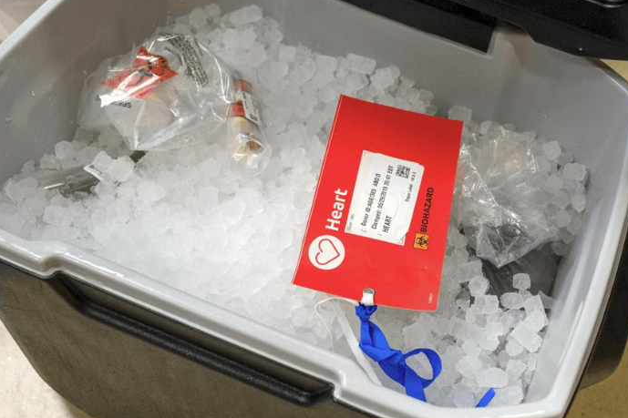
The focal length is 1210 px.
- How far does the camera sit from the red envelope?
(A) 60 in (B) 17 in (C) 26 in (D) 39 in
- D
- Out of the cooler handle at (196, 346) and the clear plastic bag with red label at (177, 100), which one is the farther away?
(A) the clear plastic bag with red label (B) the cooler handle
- A
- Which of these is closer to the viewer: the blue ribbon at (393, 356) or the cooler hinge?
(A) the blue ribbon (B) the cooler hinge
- A
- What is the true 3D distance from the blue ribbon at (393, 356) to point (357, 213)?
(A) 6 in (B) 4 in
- A
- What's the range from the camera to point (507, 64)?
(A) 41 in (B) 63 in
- A
